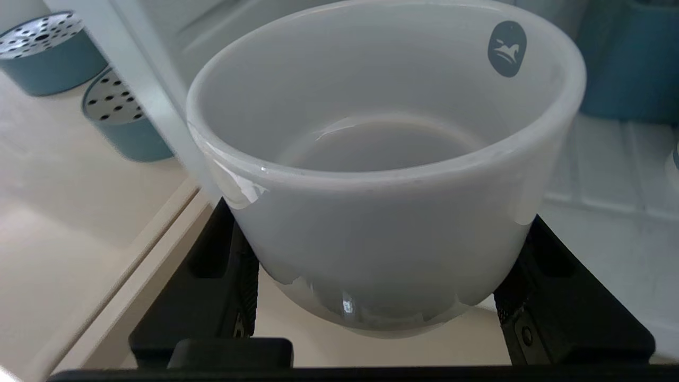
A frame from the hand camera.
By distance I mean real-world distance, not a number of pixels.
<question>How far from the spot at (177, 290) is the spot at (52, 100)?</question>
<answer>I get 54.7 cm.</answer>
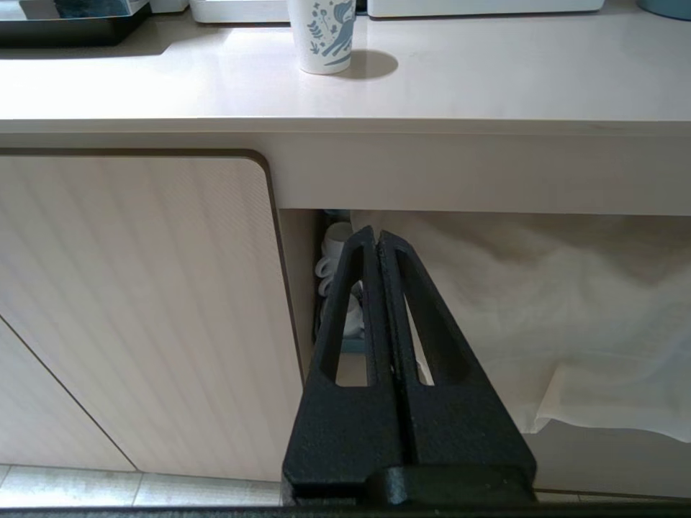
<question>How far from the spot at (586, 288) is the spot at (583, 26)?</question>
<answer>I get 34.8 cm.</answer>
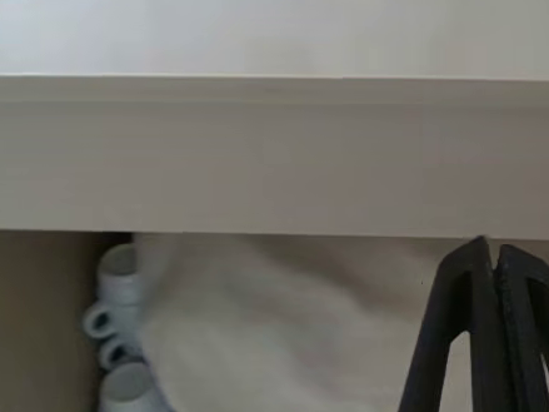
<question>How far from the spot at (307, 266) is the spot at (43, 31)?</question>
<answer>I get 33.6 cm.</answer>
